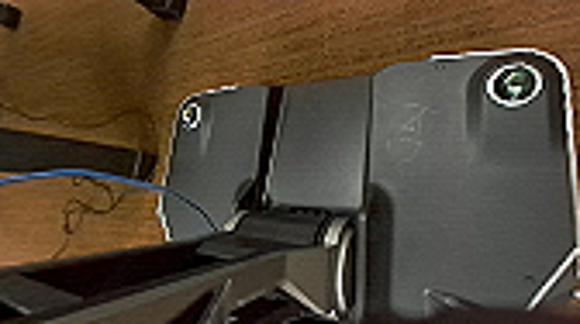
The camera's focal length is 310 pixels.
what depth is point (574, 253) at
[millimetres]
334 mm

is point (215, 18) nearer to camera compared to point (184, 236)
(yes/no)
no

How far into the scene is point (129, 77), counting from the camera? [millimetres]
1176 mm

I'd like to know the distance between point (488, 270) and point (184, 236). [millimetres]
487 mm

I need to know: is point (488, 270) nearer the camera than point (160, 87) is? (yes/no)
yes

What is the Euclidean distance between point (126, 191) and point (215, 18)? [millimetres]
675 mm

